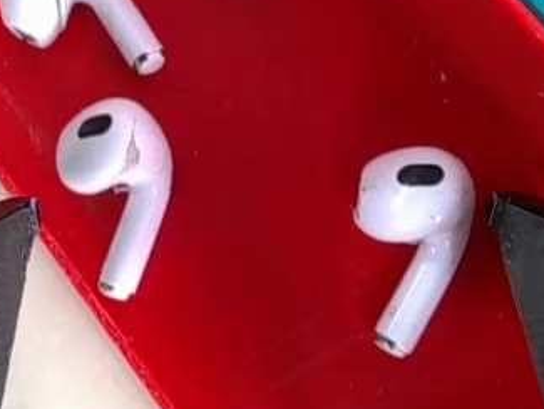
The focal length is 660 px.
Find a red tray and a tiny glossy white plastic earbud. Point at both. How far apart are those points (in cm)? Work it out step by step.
Red tray: at (333, 29), depth ≈ 12.8 cm
Tiny glossy white plastic earbud: at (415, 193), depth ≈ 10.8 cm
Gap in the image plane ≈ 3.3 cm
Depth gap = 12.8 - 10.8 = 2.0 cm
Total distance = √(gap in the image plane² + depth gap²) = √(3.3² + 2.0²) = 3.9 cm
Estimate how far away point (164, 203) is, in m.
0.12
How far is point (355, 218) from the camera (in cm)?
11.9
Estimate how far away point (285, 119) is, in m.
0.13
